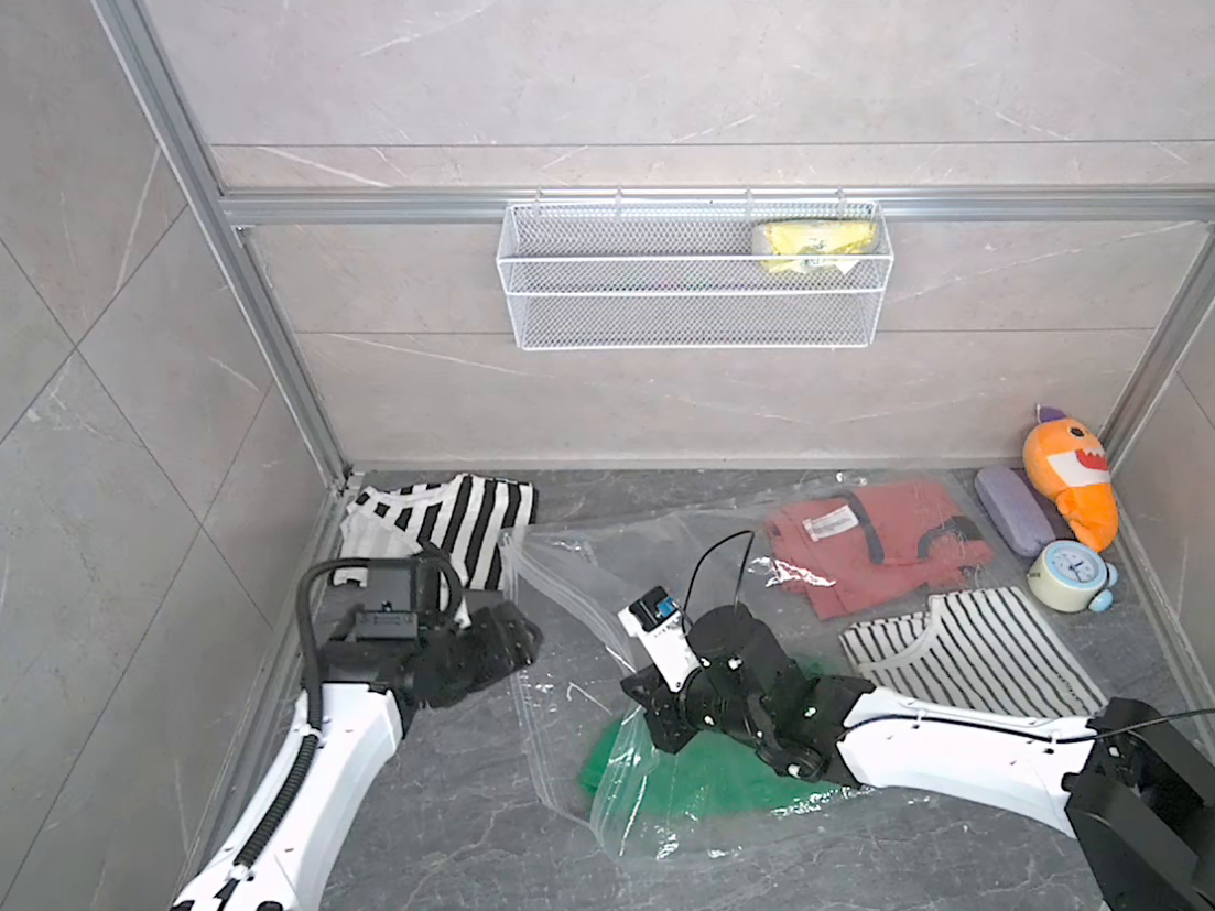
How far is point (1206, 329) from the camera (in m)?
1.048
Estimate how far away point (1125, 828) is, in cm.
45.4
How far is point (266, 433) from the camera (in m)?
1.034
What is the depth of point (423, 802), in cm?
90.0
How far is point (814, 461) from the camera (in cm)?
126.7
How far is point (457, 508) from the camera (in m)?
1.168
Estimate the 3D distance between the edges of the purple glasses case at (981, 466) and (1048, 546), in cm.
15.4
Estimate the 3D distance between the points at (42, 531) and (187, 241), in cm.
38.9
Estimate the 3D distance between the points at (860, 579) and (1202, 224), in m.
0.591
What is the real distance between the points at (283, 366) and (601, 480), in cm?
46.2
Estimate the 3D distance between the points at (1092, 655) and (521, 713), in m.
0.717
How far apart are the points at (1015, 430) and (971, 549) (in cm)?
23.6
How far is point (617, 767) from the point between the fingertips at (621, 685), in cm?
8.4
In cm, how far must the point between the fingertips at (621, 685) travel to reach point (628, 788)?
10.3
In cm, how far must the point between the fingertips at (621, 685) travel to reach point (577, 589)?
12.2
